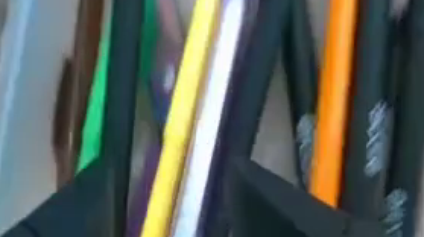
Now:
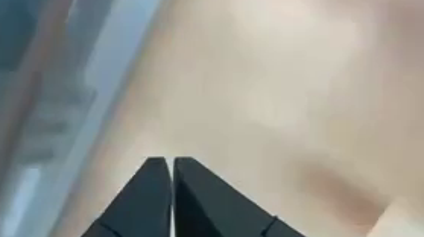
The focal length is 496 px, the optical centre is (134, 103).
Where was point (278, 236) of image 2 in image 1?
on the gripper
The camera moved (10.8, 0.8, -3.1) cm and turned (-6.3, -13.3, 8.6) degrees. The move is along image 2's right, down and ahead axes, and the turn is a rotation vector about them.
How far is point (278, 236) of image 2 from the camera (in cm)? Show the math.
Same point in image 1: it moves with the camera, so can't triangulate
Depth by eye ≈ 7.0 cm
